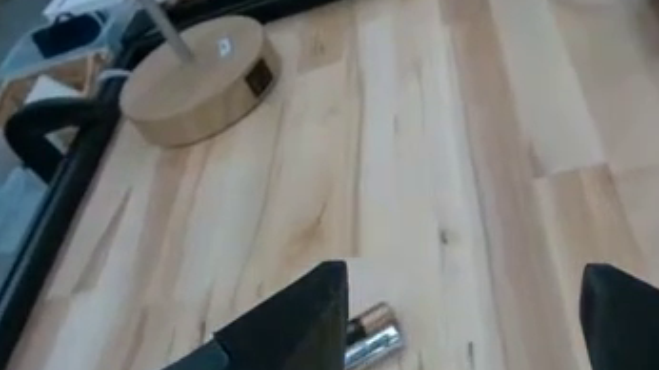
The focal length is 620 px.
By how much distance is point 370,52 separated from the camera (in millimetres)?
522

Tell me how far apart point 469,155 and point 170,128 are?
256 mm

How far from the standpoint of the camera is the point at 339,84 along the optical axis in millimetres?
508

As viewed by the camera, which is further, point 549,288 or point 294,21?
point 294,21

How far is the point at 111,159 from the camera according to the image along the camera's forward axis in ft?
1.854

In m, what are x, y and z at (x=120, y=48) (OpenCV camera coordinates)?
(-0.213, -0.141, 0.668)

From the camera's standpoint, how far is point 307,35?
584 mm

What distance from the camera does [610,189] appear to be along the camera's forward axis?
0.330 metres

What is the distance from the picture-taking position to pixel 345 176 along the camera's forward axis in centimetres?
42.8

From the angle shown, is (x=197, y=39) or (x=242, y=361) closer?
(x=242, y=361)

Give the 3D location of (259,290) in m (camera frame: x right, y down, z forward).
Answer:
(-0.041, 0.065, 0.389)

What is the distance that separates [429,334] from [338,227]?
105mm

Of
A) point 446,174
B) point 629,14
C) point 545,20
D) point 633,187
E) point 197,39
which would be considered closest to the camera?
point 633,187

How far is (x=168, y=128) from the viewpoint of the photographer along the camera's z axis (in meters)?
0.525

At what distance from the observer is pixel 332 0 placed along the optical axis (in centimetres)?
60.8

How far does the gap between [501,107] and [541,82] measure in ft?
0.113

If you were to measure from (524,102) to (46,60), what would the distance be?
2506 millimetres

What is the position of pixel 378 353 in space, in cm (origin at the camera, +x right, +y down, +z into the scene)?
(2.5, 8.6, 31.5)

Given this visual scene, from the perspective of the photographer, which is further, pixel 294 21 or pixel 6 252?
pixel 6 252

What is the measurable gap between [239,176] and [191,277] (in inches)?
3.52

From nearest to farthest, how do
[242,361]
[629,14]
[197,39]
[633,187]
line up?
[242,361]
[633,187]
[629,14]
[197,39]

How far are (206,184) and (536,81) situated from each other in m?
0.256

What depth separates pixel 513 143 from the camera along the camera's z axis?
1.263 ft
